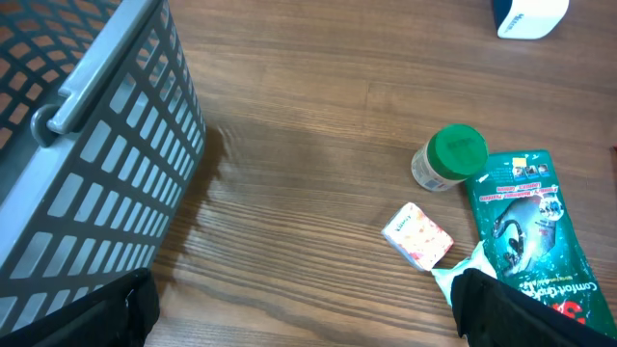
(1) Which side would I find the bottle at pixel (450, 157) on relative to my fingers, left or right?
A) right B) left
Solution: A
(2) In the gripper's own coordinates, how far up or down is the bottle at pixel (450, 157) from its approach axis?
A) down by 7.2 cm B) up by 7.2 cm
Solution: A
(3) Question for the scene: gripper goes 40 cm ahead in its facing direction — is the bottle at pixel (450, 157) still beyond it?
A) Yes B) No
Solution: B
